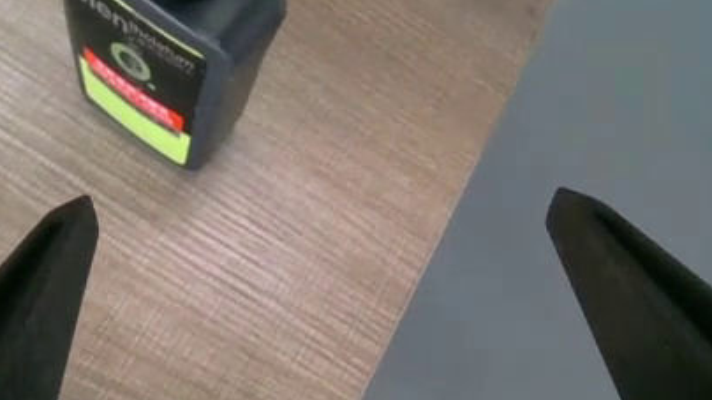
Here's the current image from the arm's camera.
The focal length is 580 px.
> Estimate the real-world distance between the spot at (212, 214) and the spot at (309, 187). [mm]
Around 47 millimetres
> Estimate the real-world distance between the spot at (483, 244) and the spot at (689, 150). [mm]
Around 581 millimetres
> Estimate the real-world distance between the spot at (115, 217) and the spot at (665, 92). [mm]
Around 1463 millimetres
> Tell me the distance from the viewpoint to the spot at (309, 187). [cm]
Around 26.7 centimetres
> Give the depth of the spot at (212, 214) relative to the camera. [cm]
Around 24.6 centimetres
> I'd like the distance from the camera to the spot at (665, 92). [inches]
Around 56.4 inches
